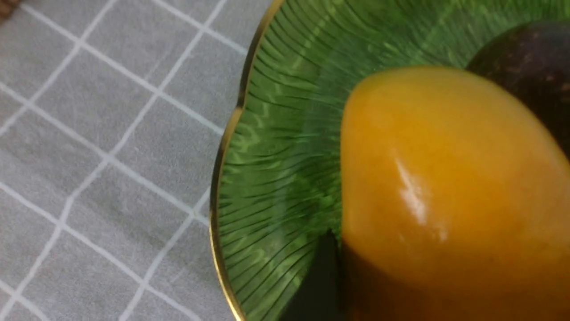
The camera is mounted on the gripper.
With the point at x=218, y=181 set to zero depth, the point at x=332, y=117 sits at 38 millimeters.
The estimated depth of the point at x=50, y=211 from the camera is 194 millimeters.
The distance separating the point at x=319, y=199 and the point at x=256, y=99 is roughly 54 millimeters.
